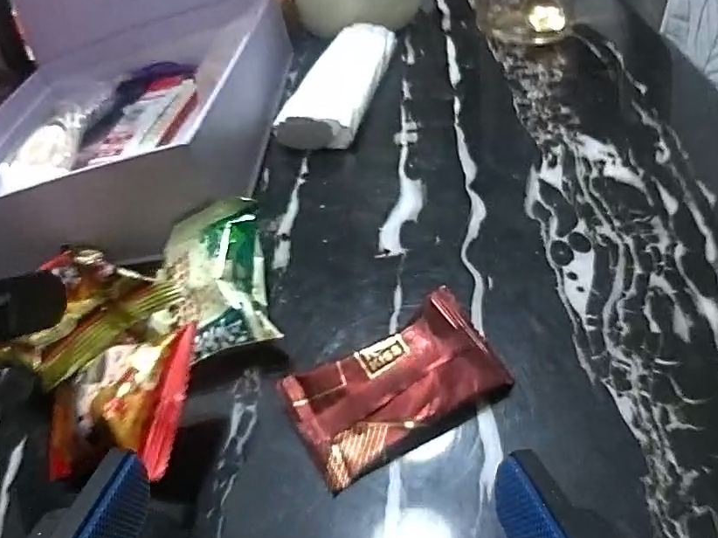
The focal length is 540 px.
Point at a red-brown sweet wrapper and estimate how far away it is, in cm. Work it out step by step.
Location: (369, 403)
Edge pixels: (303, 440), (477, 332)
Span in pixels = √((477 - 303)² + (440 - 332)²) = 205 px
Actual span ≈ 6.7 cm
Depth = focal length × actual span / span in pixels = 540 × 6.7 / 205 = 17.6 cm
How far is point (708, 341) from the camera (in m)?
0.154
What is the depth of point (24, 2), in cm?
35.2
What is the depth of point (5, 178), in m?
0.311
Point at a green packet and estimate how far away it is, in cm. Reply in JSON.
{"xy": [213, 257], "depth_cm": 21.2}
